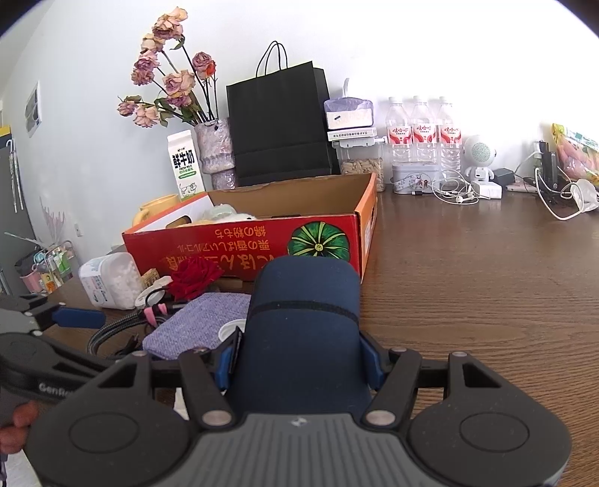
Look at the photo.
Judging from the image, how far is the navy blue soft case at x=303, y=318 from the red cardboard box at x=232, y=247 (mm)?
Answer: 183 mm
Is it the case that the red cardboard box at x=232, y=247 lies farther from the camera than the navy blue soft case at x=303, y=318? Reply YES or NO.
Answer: YES
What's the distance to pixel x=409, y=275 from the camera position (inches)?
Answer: 10.4 in
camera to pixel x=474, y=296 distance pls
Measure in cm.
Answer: 21.3 cm
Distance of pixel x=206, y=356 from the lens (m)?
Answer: 0.095 m
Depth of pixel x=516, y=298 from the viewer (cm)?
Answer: 19.5 cm
